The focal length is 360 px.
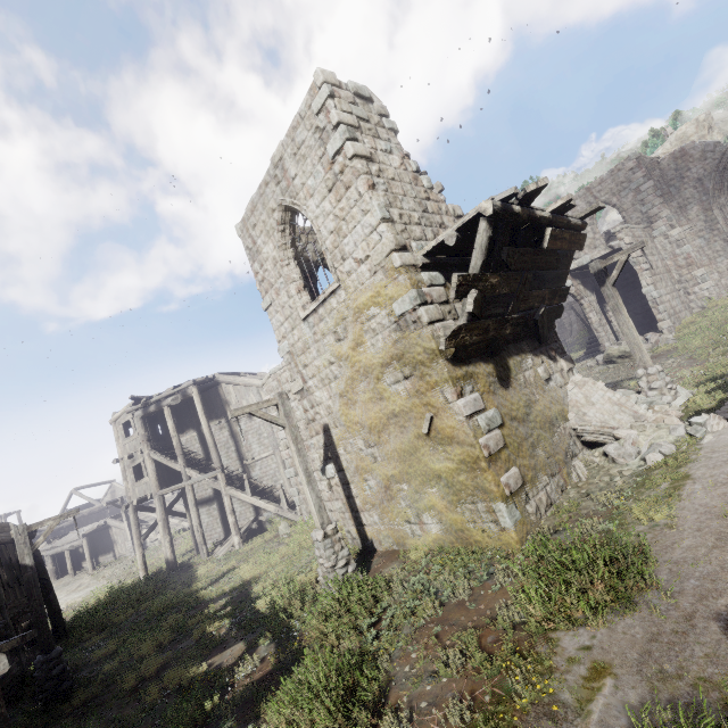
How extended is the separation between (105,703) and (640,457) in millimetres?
13581

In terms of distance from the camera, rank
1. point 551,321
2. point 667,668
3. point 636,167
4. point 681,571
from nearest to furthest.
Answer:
point 667,668, point 681,571, point 551,321, point 636,167

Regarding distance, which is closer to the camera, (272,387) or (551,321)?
(551,321)

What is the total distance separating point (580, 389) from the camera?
10336 millimetres

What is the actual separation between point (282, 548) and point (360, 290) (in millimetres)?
12113

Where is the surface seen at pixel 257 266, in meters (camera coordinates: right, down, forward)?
(-3.60, -3.30, 12.34)

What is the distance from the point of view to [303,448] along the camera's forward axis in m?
9.31

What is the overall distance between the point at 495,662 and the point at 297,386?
8.62m

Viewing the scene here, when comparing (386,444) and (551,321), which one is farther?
(551,321)

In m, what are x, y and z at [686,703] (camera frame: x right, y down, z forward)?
(2.84, 2.99, 3.20)

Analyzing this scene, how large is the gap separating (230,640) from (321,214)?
11.3 metres

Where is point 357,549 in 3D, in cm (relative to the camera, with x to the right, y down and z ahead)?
(-19, 559, 1095)

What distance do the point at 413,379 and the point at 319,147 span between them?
20.2 ft

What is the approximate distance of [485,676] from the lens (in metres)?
4.43

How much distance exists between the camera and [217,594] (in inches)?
537

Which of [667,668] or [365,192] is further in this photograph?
[365,192]

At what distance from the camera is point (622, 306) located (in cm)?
1109

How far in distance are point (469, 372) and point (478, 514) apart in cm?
293

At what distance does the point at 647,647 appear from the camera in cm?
388

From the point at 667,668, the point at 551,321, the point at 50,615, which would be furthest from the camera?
the point at 50,615

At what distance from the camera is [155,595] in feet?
54.8

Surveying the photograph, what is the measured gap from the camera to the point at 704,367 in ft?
40.9

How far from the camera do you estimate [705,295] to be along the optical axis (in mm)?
21828
